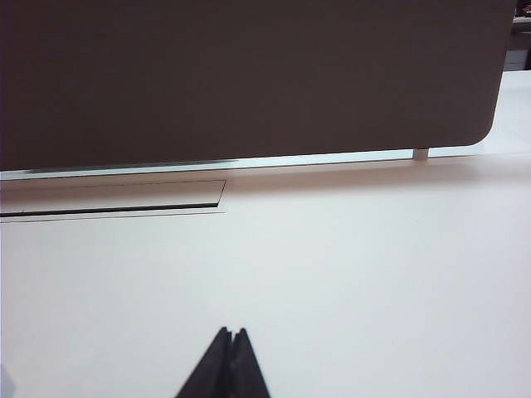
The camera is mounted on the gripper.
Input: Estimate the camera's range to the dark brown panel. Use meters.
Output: The z-distance from the camera to the dark brown panel is 0.557 meters.
